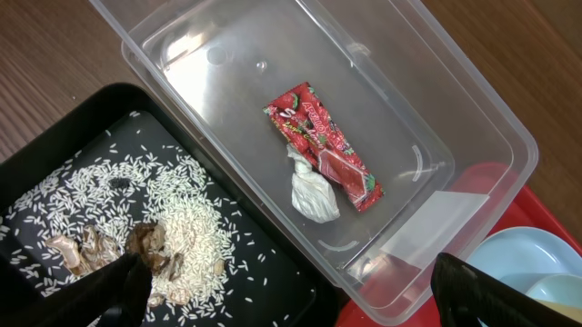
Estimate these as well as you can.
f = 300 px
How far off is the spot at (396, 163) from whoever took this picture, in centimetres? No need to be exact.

About 31 centimetres.

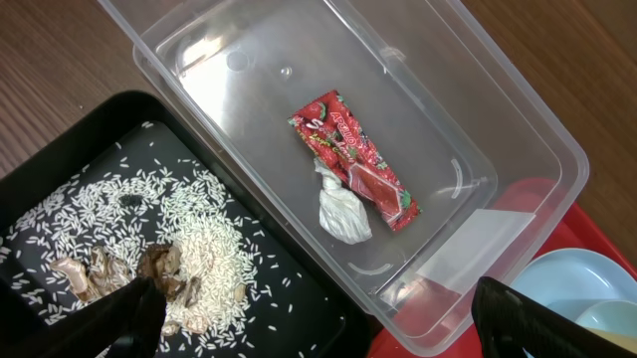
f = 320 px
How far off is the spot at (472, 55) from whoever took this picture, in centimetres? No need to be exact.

About 24 centimetres.

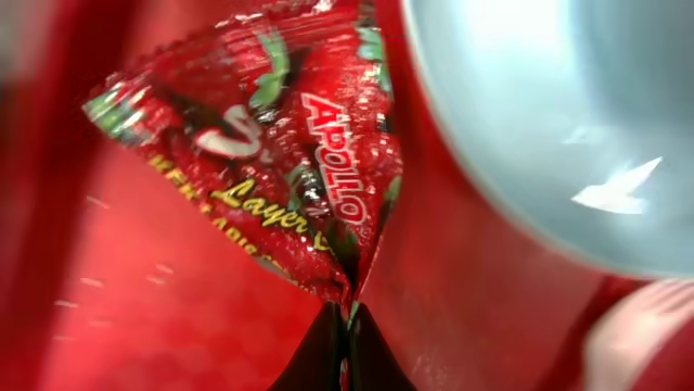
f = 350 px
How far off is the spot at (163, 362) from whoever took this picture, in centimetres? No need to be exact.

About 12 centimetres.

